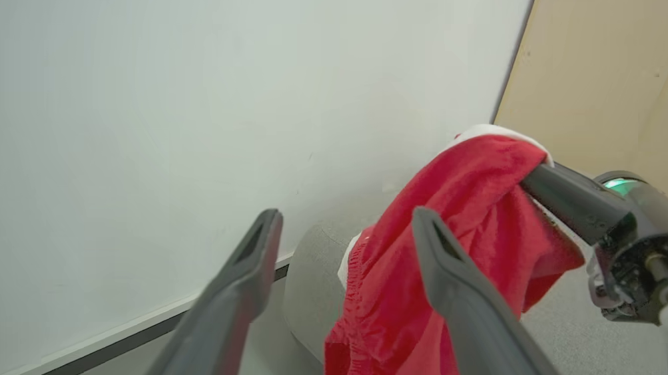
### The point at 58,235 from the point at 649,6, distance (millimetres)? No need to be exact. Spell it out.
One thousand six hundred ninety-two millimetres

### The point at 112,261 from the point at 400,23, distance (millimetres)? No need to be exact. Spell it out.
Eight hundred fifty millimetres

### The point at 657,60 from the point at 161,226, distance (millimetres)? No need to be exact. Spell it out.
One thousand five hundred forty-three millimetres

